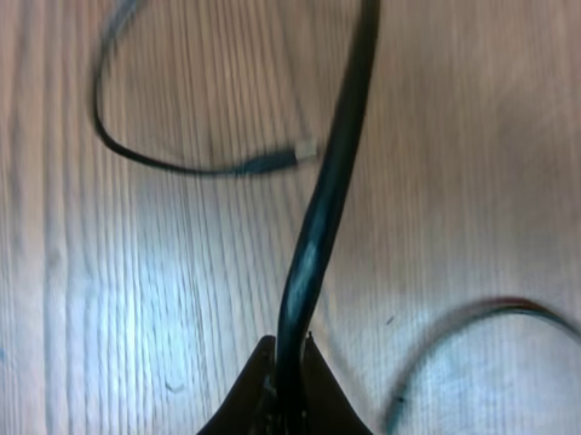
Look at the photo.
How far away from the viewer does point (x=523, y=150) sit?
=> About 20.8 cm
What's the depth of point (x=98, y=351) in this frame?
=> About 25.3 cm
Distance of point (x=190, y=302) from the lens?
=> About 24.2 cm
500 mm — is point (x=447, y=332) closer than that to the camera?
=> Yes
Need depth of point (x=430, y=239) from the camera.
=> About 21.6 cm
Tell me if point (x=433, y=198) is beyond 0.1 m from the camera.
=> Yes
